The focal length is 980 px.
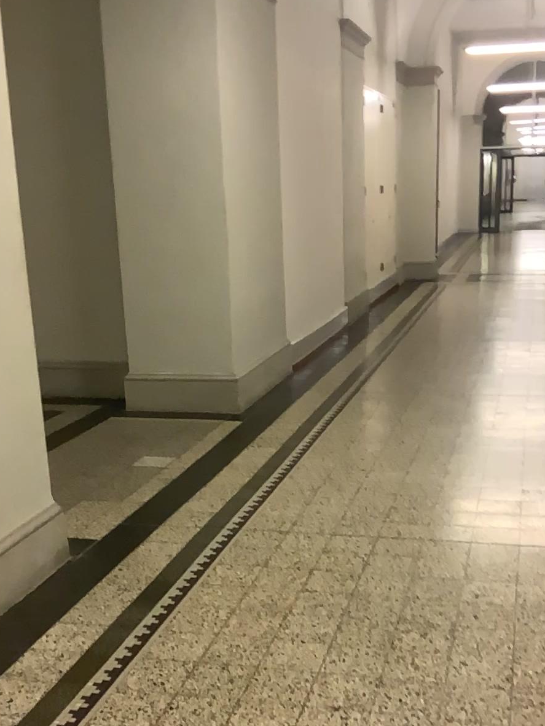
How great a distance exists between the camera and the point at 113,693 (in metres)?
2.95

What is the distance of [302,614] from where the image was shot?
11.3 ft

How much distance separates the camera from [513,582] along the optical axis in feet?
11.9

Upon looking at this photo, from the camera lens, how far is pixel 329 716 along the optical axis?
9.08ft

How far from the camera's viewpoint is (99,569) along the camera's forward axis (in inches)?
154

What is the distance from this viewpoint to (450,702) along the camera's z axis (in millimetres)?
2807

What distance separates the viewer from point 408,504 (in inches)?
176

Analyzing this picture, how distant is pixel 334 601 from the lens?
353 centimetres

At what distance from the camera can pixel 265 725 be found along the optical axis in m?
2.74
